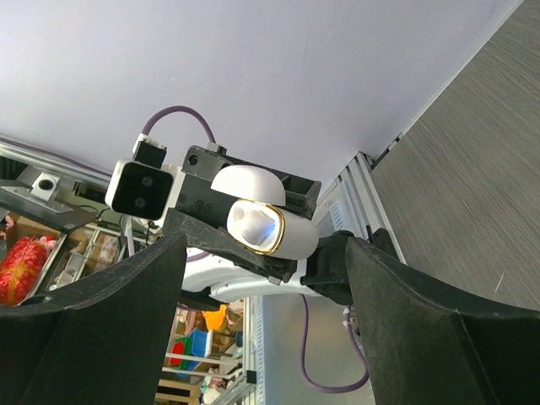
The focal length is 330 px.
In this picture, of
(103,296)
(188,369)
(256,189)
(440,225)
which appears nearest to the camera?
(103,296)

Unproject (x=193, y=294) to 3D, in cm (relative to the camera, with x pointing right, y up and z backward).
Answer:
(-12.7, -15.2, -53.9)

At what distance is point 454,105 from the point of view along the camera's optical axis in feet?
1.679

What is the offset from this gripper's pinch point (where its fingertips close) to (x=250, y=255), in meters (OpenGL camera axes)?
(-0.008, -0.009, -0.022)

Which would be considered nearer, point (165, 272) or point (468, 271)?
point (165, 272)

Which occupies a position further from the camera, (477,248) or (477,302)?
(477,248)

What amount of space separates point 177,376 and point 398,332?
2929 millimetres

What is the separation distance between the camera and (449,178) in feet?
1.557

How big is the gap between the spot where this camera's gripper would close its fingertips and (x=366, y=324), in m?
0.055

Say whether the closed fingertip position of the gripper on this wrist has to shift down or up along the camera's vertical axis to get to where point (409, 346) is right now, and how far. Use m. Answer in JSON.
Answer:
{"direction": "down", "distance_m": 0.018}

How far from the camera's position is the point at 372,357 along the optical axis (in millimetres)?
109

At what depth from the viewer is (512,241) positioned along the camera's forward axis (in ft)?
1.202

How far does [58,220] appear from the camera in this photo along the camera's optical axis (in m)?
0.613

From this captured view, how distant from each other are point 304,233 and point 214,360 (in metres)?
2.539

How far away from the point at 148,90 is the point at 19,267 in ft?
10.339

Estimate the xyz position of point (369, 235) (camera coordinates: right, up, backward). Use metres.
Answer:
(0.170, -0.058, -0.568)

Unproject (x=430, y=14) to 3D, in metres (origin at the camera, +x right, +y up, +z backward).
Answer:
(0.259, 0.304, -0.530)

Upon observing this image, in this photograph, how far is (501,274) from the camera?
1.198 feet

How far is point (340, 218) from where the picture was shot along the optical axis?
0.693 metres

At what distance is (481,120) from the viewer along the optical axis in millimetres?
456

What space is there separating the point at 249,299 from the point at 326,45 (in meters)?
0.721

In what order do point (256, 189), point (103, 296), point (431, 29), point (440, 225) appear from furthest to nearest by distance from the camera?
point (431, 29) → point (440, 225) → point (256, 189) → point (103, 296)

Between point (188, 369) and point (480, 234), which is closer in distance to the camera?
point (480, 234)

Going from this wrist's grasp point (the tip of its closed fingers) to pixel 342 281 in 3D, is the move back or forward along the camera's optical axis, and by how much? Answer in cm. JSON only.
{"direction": "forward", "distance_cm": 26.5}

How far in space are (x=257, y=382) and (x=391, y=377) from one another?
0.793 metres

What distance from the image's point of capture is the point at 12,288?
278.3 cm

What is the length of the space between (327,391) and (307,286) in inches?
5.00
